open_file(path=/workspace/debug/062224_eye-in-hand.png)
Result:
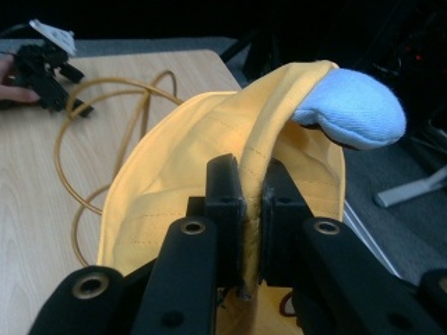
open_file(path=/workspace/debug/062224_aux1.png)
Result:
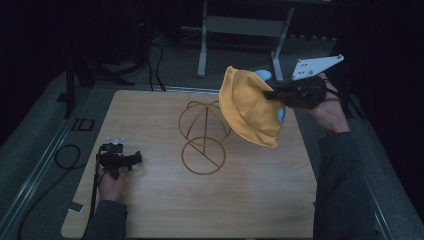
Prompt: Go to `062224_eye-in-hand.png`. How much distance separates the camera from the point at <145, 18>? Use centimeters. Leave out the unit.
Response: 158.0

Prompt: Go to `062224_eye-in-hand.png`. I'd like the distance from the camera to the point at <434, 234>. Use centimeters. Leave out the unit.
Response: 142.5

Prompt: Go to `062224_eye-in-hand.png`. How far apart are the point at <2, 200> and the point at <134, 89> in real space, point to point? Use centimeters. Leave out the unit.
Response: 30.9

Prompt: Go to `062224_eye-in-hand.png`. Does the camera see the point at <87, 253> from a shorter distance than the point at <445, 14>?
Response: yes

